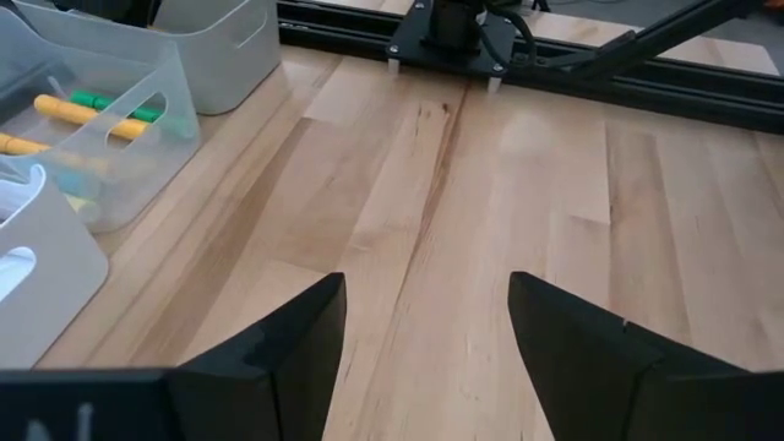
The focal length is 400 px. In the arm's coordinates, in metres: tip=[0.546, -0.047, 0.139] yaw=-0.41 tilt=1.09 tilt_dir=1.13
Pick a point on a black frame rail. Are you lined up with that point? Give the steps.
Black frame rail: pixel (686, 74)
Spot straight below the gripper: (401, 436)
Error right in the picture: about 0.289 m
Error up in the picture: about 0.318 m
Picture right, in the arm's axes = (cos(yaw), sin(yaw)) = (cos(-0.41), sin(-0.41)) = (0.917, -0.399)
Picture up, in the arm's axes = (-sin(yaw), cos(yaw)) = (0.399, 0.917)
Move = error right * picture right + error up * picture up = 0.289 * (0.917, -0.399) + 0.318 * (0.399, 0.917) = (0.392, 0.176) m
Target = tip + move = (0.546, -0.047) + (0.392, 0.176) = (0.938, 0.129) m
Length of the move = sqrt(0.392^2 + 0.176^2) = 0.430 m
Lined up (within 0.02 m)? 0.430 >= 0.02, so no
